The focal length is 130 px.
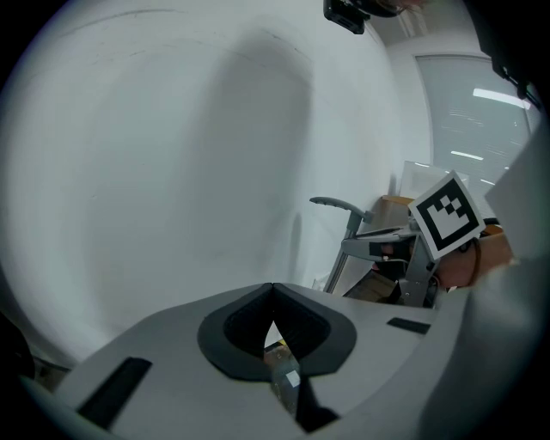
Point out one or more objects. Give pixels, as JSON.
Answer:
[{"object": "dustpan handle", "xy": [337, 204]}]

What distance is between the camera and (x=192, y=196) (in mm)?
164

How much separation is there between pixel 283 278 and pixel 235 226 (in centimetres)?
19.4

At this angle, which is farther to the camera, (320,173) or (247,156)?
(320,173)

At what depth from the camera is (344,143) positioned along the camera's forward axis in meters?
0.31

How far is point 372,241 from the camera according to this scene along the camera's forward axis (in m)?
0.14

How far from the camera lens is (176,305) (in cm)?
18.3

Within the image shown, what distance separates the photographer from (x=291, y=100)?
19.6 centimetres

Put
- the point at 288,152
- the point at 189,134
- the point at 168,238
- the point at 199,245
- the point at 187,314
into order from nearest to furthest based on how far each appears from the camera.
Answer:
the point at 187,314
the point at 189,134
the point at 168,238
the point at 199,245
the point at 288,152

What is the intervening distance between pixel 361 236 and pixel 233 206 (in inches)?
8.58

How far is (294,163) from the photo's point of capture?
0.24 m

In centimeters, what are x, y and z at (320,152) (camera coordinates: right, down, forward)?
(10.9, -15.8, 27.2)

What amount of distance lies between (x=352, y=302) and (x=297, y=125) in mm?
285

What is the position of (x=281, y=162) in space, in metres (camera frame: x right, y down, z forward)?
(0.013, -0.106, 0.226)

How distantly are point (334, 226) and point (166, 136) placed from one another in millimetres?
443

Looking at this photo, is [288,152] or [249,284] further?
[249,284]

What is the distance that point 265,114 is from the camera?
0.600 feet

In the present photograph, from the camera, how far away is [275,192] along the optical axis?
23.7 cm
